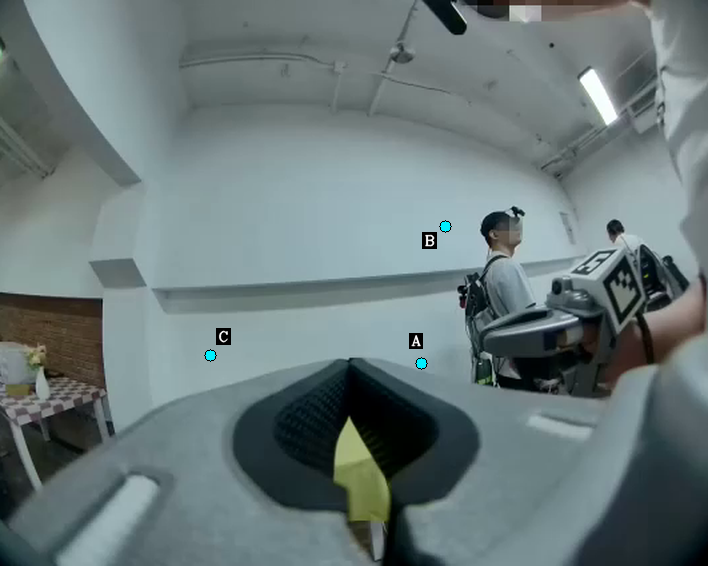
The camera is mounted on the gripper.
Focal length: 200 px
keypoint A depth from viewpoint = 140.0cm
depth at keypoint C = 108.0cm
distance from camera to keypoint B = 149.8cm
